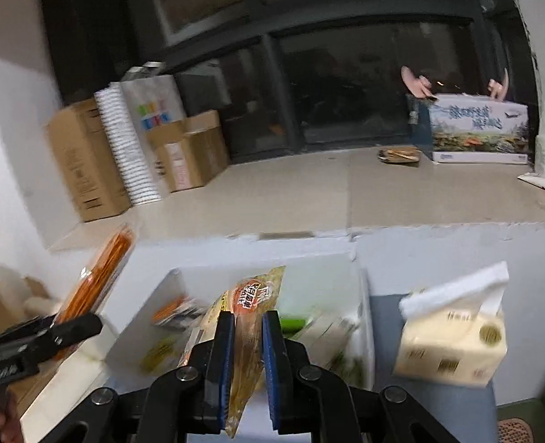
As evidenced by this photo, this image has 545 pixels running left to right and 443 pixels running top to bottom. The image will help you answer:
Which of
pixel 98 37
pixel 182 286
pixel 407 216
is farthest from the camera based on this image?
pixel 98 37

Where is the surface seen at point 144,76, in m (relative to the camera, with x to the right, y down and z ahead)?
(-0.415, -0.503, 0.768)

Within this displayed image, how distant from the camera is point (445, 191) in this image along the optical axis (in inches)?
17.10

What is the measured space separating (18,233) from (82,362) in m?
0.560

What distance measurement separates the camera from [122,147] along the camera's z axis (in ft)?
2.404

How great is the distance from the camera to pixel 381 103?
77.5cm

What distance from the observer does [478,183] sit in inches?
17.30

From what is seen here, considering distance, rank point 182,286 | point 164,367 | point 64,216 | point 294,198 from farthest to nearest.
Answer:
point 64,216 > point 294,198 > point 182,286 > point 164,367

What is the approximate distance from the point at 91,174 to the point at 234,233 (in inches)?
22.98

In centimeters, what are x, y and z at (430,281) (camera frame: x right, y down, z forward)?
(25.5, 8.7, 38.2)

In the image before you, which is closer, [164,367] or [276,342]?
[276,342]

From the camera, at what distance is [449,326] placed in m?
0.242

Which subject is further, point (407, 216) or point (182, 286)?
point (182, 286)

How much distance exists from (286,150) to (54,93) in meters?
0.907

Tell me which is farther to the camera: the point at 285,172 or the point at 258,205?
the point at 285,172

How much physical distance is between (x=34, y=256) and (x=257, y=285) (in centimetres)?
106.8

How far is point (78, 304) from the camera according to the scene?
16.3 cm

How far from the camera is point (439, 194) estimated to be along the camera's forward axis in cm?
42.8

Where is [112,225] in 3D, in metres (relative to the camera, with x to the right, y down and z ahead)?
(-0.458, 0.004, 0.700)

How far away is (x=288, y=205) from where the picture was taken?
51.6 cm

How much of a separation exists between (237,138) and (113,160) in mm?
440

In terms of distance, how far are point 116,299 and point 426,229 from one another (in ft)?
2.471

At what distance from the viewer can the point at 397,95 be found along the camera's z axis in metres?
0.745
